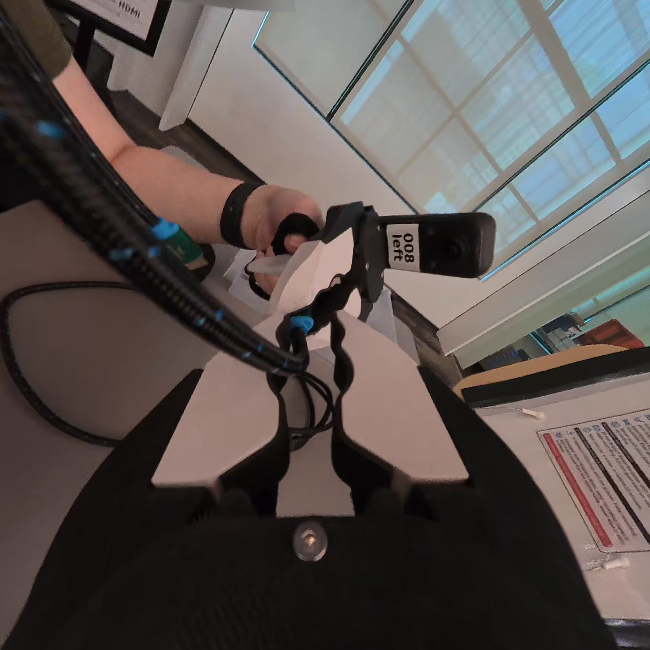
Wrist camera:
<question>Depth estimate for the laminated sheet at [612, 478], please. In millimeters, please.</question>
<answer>315 mm</answer>
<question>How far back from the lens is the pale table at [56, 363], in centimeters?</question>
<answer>25.1 cm</answer>
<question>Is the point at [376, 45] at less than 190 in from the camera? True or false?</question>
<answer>True</answer>
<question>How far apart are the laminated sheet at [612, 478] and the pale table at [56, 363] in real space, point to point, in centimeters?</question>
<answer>55.3 cm</answer>
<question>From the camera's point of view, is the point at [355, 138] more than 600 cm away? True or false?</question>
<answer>False</answer>
